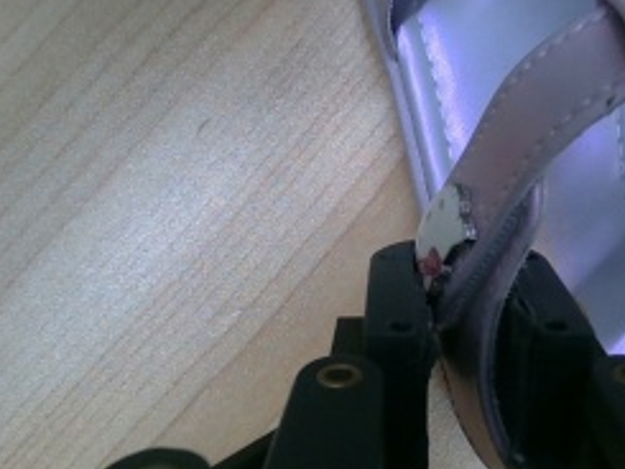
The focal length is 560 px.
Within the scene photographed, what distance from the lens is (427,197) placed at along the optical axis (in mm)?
130

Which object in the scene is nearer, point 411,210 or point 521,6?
point 521,6

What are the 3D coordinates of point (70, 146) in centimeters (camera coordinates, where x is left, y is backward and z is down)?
(5.5, -13.9, -2.0)

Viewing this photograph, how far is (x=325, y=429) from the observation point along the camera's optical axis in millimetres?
62

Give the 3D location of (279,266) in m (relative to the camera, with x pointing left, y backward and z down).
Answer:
(0.007, -0.136, 0.008)

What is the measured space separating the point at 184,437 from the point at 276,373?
27 mm

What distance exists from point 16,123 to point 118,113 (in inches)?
0.91

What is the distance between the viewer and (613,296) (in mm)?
116

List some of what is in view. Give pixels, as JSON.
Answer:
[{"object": "sandal", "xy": [516, 77]}]

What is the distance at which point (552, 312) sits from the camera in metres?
0.08

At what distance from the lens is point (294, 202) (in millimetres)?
135

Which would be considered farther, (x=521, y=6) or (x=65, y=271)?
(x=65, y=271)

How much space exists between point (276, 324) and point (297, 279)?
0.01 meters

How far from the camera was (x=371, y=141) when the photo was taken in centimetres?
13.4

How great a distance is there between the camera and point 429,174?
0.422 feet

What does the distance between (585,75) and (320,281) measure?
90mm

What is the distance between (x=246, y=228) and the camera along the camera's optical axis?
0.14 meters
